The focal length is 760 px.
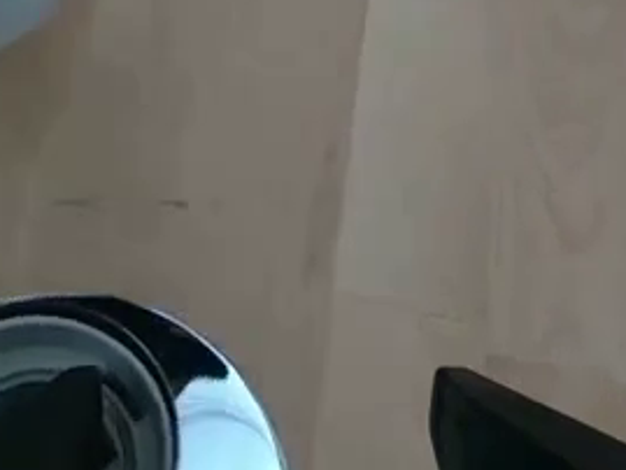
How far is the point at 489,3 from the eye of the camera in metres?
0.277

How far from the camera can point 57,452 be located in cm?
7.9

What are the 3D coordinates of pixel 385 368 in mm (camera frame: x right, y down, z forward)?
(18, 35, 202)

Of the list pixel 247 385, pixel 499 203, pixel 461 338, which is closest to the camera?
pixel 247 385

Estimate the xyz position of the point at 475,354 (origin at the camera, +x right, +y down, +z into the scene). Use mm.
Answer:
(43, 33, 211)

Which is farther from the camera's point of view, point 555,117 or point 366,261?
point 555,117

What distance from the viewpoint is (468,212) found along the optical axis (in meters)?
0.233

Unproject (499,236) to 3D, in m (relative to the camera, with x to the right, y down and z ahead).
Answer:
(0.053, 0.001, 0.231)

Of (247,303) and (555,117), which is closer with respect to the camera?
(247,303)

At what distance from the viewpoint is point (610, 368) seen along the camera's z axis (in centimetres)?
21.9

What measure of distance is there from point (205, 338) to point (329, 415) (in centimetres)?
3.7

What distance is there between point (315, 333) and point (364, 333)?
0.044ft

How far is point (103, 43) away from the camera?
0.231 meters

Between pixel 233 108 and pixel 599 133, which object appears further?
pixel 599 133

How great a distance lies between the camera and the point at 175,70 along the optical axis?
23.2 centimetres

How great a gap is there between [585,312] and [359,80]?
97mm

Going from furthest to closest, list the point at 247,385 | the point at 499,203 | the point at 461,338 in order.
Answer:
the point at 499,203
the point at 461,338
the point at 247,385

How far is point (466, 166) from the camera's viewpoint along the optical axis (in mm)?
241

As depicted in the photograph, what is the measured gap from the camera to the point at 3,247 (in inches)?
7.53

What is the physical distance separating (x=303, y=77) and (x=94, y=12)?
7.0 cm

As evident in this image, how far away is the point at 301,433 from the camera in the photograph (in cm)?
18.8

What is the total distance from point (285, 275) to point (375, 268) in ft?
0.086

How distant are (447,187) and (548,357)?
57 millimetres
